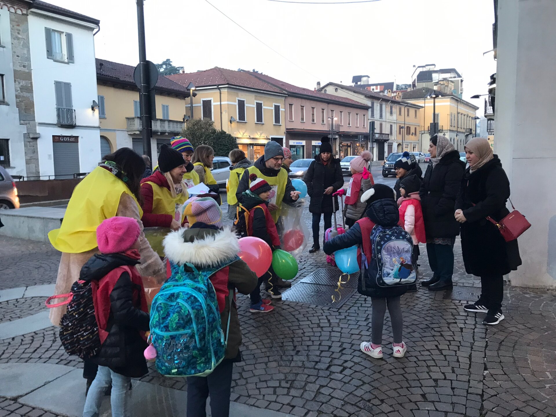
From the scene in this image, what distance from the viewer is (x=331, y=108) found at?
48312mm

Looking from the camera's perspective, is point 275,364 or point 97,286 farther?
point 275,364

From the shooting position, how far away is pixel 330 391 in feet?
10.6

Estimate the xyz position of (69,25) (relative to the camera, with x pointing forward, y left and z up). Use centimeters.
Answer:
(2752, 1321, 1158)

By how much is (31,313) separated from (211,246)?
3.95 meters

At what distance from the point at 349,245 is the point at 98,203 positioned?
1967 mm

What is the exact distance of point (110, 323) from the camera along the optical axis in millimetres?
2588

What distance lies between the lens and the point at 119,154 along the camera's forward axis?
3215 mm

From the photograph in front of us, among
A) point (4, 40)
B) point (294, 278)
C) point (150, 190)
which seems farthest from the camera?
point (4, 40)

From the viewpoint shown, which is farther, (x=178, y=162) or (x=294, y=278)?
(x=294, y=278)

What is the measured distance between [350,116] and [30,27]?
117ft

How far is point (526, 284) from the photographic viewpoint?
17.8 ft

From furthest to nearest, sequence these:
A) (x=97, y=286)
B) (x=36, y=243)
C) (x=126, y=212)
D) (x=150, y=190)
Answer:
(x=36, y=243), (x=150, y=190), (x=126, y=212), (x=97, y=286)

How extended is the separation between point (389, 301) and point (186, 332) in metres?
2.01

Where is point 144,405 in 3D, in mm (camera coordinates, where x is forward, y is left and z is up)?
(3158, 968, -1432)

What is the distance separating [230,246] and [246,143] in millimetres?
35695

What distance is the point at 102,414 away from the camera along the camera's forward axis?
3100mm

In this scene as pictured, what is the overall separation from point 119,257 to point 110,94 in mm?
31551

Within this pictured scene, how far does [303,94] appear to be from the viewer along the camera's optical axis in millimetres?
43031

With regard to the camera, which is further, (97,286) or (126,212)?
(126,212)

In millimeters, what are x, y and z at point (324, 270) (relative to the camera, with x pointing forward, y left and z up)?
(6574, -709, -932)

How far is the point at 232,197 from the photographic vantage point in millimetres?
5887

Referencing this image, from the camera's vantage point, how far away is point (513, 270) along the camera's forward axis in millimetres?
4898
